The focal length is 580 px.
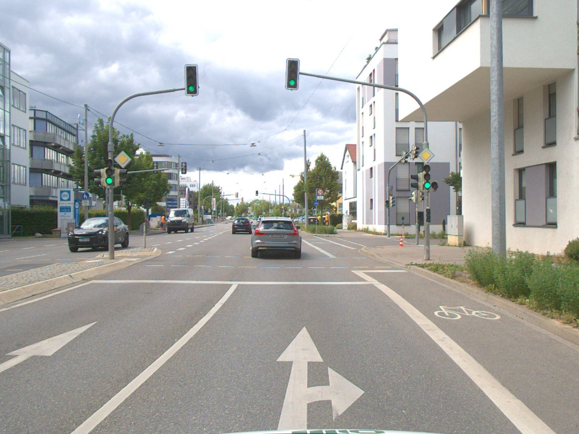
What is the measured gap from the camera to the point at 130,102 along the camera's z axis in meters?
19.9

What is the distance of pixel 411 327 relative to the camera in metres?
8.33

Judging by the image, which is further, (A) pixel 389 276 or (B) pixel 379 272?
(B) pixel 379 272

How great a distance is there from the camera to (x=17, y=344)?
7115 millimetres

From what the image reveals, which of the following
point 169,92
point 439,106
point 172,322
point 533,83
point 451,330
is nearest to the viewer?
point 451,330

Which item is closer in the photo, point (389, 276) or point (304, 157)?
point (389, 276)

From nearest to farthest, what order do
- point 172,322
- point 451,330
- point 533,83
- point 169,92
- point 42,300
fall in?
point 451,330, point 172,322, point 42,300, point 169,92, point 533,83

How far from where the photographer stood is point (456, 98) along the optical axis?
2480 cm

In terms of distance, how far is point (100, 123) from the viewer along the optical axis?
54849 mm

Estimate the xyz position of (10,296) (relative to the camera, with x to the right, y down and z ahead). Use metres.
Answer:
(-4.91, 1.34, 10.46)

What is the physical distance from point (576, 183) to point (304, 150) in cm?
4890

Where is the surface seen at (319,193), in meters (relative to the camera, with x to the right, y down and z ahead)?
(2.70, -2.00, 52.63)

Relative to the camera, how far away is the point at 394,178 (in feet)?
165

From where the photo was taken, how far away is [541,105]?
22.1 m

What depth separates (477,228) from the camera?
94.7ft

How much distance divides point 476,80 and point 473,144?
27.2ft

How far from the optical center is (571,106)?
20215mm

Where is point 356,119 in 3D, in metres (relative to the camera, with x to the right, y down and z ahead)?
(7.21, -10.01, 62.84)

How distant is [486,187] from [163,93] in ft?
52.4

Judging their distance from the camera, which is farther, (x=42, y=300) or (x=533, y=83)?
(x=533, y=83)

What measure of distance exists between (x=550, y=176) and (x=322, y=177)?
34939 mm

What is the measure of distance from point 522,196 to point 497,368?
2023 centimetres

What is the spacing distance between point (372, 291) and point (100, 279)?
22.1ft
